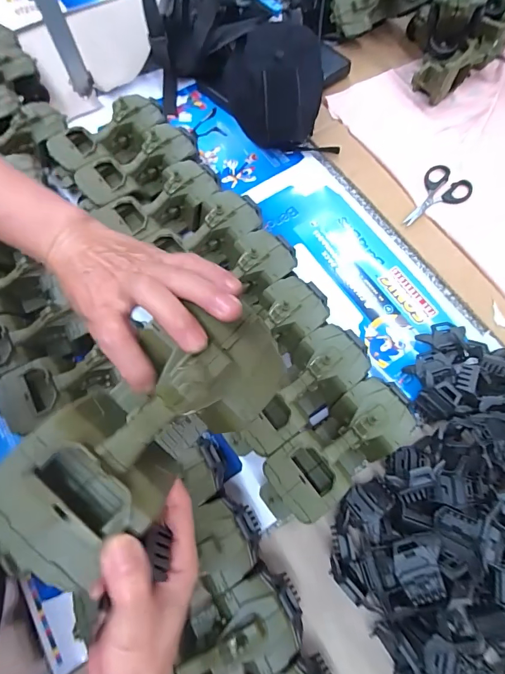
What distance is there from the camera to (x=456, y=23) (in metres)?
0.618

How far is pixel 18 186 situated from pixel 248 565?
38.3 centimetres

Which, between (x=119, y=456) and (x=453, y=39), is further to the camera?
(x=453, y=39)

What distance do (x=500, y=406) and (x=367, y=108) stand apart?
0.526 meters

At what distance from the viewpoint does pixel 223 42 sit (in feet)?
2.091

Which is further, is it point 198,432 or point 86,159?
point 86,159

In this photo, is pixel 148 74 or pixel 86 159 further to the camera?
pixel 148 74

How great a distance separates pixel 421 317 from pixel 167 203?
1.259 feet

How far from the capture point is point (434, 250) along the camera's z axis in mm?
595

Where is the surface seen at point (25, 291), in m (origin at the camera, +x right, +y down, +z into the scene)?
(-0.316, -0.063, 0.566)

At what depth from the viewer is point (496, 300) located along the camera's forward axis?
562mm

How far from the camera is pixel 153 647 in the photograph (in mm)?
217

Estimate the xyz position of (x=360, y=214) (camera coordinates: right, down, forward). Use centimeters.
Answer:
(16.6, -18.8, 62.4)

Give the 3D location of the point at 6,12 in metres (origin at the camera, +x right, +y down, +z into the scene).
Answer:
(-0.487, -0.642, 0.804)

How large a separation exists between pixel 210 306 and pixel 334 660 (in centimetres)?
42.0

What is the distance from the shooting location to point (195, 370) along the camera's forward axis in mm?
213

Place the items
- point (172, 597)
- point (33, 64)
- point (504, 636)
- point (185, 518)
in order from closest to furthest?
point (172, 597) < point (185, 518) < point (504, 636) < point (33, 64)

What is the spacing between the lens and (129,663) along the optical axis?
214 mm

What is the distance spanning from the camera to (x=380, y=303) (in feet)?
1.873

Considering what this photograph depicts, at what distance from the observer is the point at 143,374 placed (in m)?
0.225

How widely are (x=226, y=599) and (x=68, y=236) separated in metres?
0.350

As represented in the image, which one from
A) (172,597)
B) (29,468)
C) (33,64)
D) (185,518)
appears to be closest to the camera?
(29,468)

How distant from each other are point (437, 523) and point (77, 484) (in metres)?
0.367
